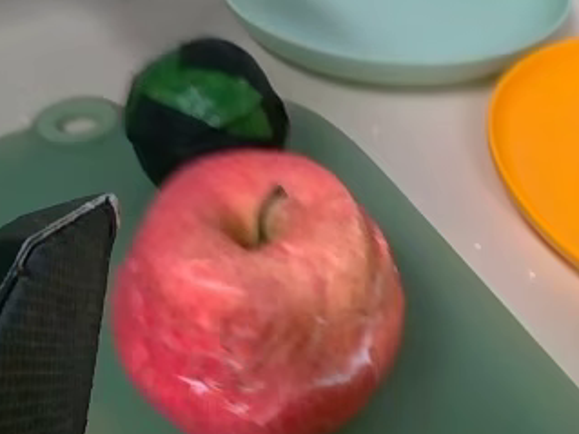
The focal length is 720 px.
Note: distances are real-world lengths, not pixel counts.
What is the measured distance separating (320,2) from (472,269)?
0.212 metres

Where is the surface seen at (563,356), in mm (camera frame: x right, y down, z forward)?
(90, 46, 237)

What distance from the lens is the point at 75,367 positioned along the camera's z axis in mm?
85

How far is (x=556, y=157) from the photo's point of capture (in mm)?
309

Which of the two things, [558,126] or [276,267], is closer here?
[276,267]

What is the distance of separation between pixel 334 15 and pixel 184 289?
269 mm

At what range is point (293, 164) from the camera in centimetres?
20.2

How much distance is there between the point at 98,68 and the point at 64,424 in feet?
0.982

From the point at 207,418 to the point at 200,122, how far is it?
0.104 m

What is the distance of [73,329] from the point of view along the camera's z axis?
0.275 feet

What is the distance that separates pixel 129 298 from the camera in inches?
7.26

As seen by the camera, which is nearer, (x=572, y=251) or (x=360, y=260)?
(x=360, y=260)

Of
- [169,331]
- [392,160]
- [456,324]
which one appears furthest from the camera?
[392,160]

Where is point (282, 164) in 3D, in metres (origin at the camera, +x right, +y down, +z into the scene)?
(-0.002, -0.015, 0.201)

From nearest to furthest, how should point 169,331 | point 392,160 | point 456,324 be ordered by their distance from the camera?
point 169,331 < point 456,324 < point 392,160

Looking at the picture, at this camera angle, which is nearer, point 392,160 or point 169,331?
point 169,331

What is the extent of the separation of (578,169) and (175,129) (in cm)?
17.3

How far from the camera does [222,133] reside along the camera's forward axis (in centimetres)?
24.4

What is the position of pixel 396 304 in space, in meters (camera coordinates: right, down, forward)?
(0.030, 0.024, 0.200)

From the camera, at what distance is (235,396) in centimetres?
17.4

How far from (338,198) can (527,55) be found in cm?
20.5

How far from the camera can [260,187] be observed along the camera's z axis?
19.5 centimetres

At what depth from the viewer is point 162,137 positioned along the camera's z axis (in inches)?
9.73
